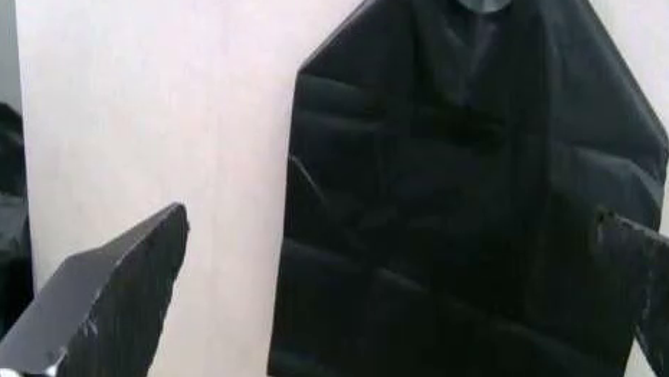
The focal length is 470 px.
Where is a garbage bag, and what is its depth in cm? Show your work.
Position in the image: (474, 117)
Endpoints: (291, 130), (659, 214)
Size in pixels = sqrt((659 - 291)^2 + (214 - 130)^2) = 377 px
True size ≈ 30.7 cm
Distance from the camera = focal length * true size / size in pixels = 470 * 30.7 / 377 = 38.3 cm
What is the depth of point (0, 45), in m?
0.879
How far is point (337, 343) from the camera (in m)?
0.462
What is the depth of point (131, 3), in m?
0.535
